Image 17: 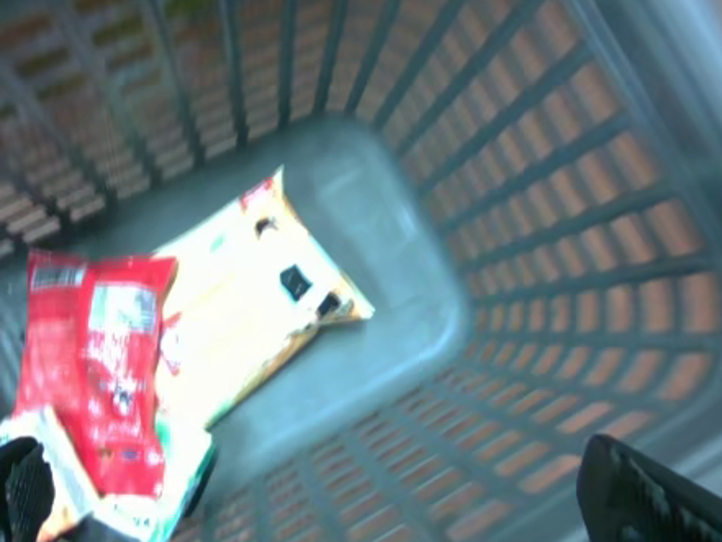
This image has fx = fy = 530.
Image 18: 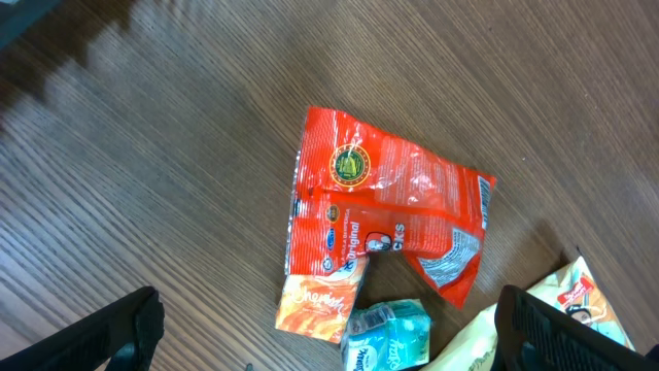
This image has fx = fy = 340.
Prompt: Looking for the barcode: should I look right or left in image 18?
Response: right

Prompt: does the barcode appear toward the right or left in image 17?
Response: left

